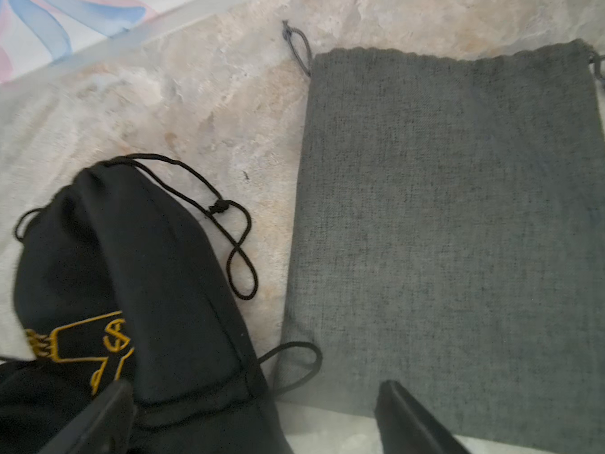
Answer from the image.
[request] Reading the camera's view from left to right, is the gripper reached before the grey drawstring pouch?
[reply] yes
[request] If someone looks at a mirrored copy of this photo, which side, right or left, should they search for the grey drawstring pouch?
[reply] left
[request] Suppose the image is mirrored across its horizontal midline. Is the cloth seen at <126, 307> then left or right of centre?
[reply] left
